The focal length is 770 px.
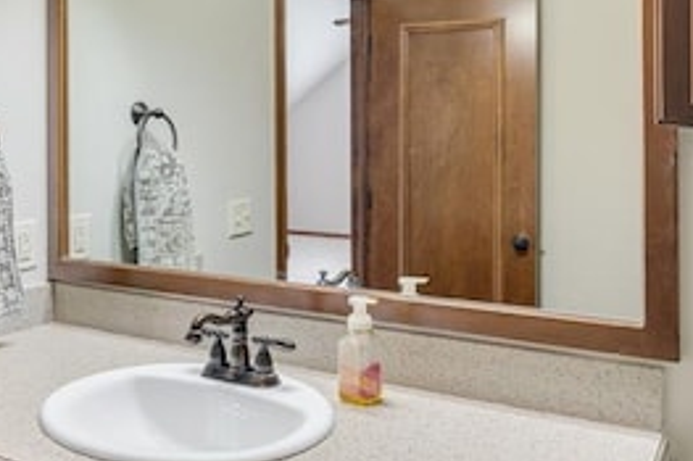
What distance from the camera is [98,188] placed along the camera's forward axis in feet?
5.84

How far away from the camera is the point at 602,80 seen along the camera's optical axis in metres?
1.20

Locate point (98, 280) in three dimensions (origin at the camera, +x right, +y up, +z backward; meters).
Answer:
(-0.56, -0.11, -1.76)

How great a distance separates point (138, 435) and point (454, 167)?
718mm

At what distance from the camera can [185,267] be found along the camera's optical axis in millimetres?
1695

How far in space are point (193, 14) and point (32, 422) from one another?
0.94 m

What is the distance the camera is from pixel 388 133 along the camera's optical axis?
142cm

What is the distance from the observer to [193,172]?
1.73m

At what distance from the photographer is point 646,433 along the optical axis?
1173 mm

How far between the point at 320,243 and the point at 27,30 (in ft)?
2.80

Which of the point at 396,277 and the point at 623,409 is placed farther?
the point at 396,277

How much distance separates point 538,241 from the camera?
128 cm

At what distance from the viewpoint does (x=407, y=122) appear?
1393mm

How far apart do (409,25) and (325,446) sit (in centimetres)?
73

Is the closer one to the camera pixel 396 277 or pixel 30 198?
pixel 396 277

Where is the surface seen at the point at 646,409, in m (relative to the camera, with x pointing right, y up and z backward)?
(0.44, -0.26, -1.18)

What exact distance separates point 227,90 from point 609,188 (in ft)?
2.81

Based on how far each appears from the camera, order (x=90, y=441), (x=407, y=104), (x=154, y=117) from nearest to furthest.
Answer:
(x=90, y=441) < (x=407, y=104) < (x=154, y=117)

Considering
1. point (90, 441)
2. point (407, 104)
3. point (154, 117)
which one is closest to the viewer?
point (90, 441)

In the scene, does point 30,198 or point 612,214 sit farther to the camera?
point 30,198

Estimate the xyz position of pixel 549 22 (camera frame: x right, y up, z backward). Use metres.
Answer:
(0.33, 0.34, -1.24)

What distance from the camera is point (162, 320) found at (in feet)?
5.49

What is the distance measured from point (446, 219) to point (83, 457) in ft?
2.27
